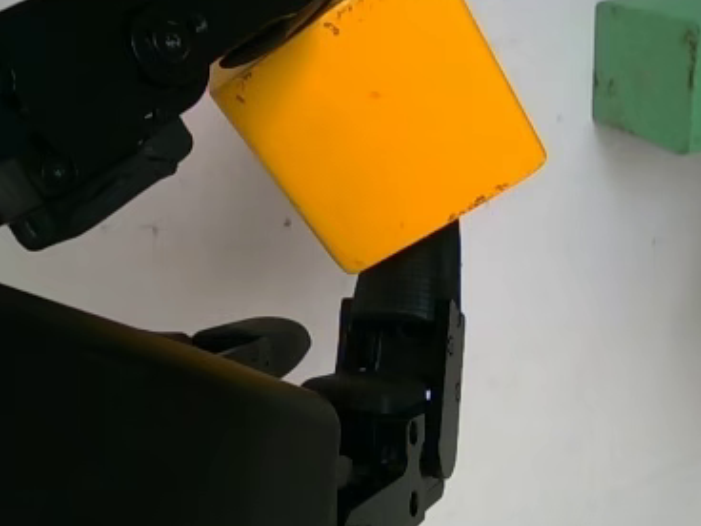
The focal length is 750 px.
> For this image, determine the depth of the point at (583, 376). [inches] Round it. Write numbers in words.
Fifteen inches
> Estimate depth: the point at (164, 303). [inches] Round it. Write numbers in words.
Ten inches
> How far does the point at (597, 416) lie from the point of view of this shot in inches? Round it. Write numbers in words.
Fifteen inches
> Checking: how far is the point at (686, 342) from my camera right now in inches? Round it. Write numbers in words.
Fifteen inches
> Can you tell if the point at (77, 267) is more than 14 inches away from the camera? (yes/no)
No
> In this picture, how far from the camera is the point at (128, 298) in inches? Round it. Write numbers in words.
Ten inches
